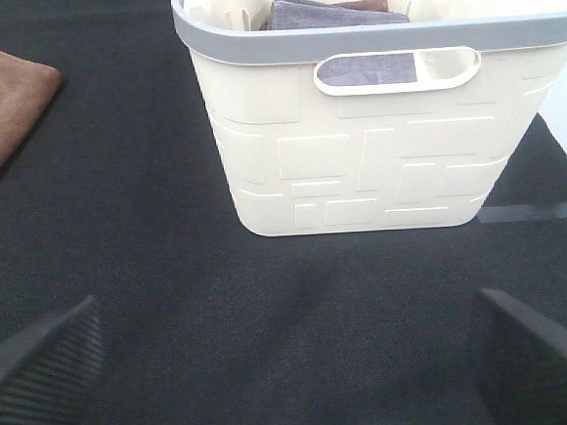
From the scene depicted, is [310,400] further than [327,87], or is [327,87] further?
[310,400]

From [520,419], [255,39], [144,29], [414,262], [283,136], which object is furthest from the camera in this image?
[144,29]

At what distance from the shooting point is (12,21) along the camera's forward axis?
2.132 ft

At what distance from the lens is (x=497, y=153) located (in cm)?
35.7

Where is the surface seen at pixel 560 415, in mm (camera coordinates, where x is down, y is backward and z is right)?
(33, -82, 45)

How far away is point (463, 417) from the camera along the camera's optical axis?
1.131ft

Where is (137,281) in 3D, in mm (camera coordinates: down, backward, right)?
(58, -411, -122)

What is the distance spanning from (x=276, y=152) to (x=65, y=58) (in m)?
0.398

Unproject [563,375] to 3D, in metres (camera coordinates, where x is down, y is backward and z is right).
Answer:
(0.026, -0.081, 0.045)

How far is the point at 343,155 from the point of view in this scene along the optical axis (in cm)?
34.6

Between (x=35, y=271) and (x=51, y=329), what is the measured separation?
373mm

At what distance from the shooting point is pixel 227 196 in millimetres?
466

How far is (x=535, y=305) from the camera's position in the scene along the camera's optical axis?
396 millimetres

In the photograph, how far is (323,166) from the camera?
0.356 meters

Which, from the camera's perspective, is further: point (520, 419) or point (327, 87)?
point (327, 87)

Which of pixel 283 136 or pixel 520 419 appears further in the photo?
pixel 283 136

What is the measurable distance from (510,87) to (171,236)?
0.293 meters

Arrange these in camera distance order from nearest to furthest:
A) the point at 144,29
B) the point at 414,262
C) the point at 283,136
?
the point at 283,136, the point at 414,262, the point at 144,29

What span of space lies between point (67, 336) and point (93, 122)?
1.586ft

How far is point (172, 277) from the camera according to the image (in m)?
0.414

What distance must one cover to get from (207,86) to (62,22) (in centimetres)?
45.8

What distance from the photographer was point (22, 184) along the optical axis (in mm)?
479

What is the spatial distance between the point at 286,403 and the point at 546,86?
273 millimetres
